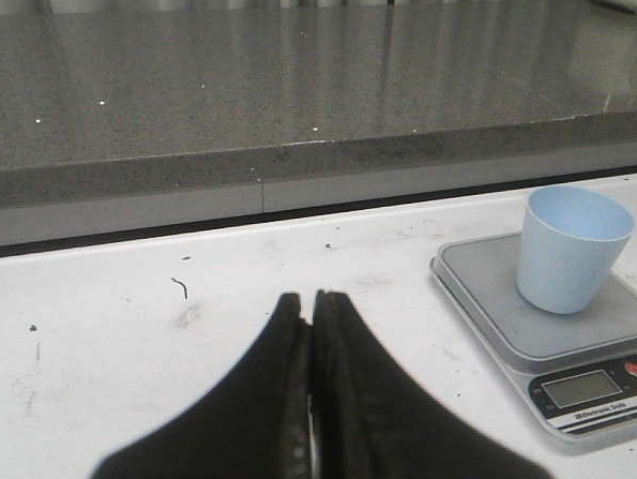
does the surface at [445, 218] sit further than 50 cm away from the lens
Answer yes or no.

yes

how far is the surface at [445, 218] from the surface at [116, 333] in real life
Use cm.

about 36.9 cm

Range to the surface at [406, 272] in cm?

about 52.3 cm

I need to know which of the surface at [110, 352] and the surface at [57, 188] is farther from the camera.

the surface at [57, 188]

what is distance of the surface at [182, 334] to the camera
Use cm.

about 45.0 cm

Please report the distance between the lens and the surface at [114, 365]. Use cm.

about 42.2 cm

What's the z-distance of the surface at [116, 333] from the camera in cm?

about 44.9 cm

